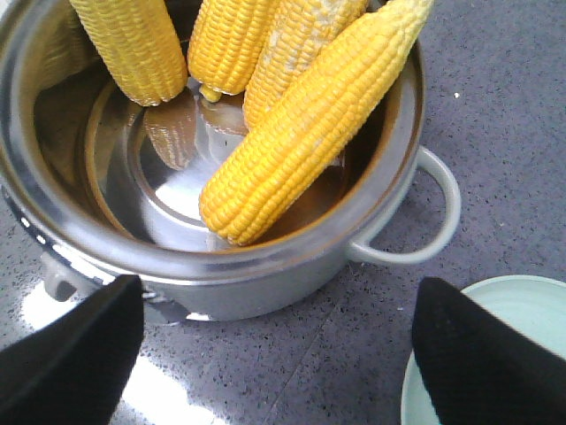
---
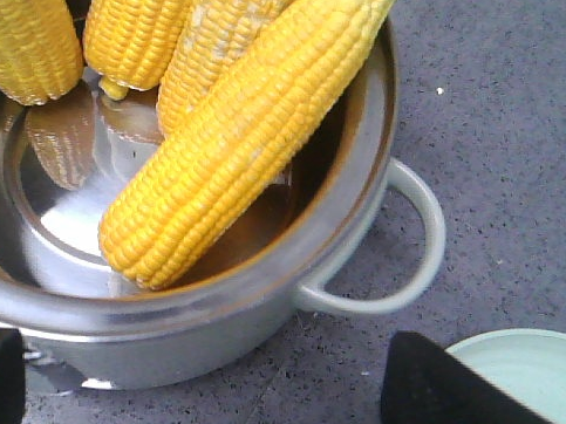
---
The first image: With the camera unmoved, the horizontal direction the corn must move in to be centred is right.
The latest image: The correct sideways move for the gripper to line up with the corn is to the left.
